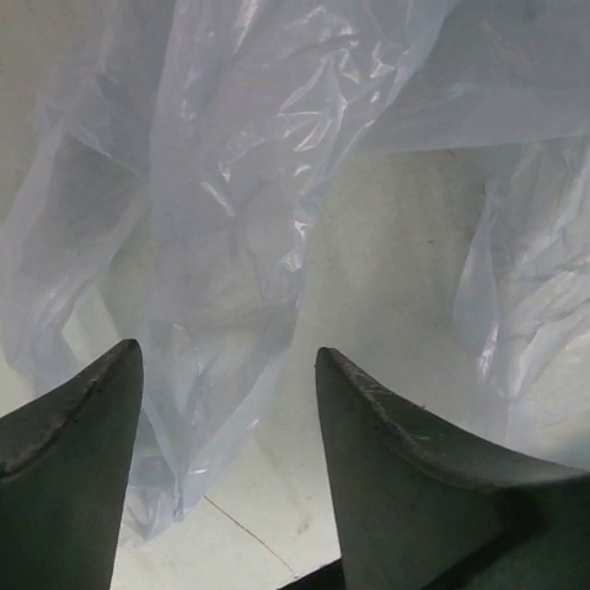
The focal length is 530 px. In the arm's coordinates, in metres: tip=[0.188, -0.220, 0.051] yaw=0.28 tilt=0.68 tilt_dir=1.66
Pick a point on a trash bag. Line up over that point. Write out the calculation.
Trash bag: pixel (214, 101)
Where the gripper would land: (219, 347)
Gap right in the picture ≈ -0.003 m
Gap up in the picture ≈ 0.069 m
Picture right, in the arm's axes = (cos(yaw), sin(yaw)) = (cos(0.28), sin(0.28)) = (0.961, 0.276)
Picture up, in the arm's axes = (-sin(yaw), cos(yaw)) = (-0.276, 0.961)
Move = gap right × picture right + gap up × picture up = -0.003 × (0.961, 0.276) + 0.069 × (-0.276, 0.961) = (-0.022, 0.065) m
Target = tip + move = (0.188, -0.220) + (-0.022, 0.065) = (0.166, -0.155) m
Length of the move = √((-0.022)² + 0.065²) = 0.069 m
Lined up before moving (within 0.02 m)? 0.069 ≥ 0.02, so no
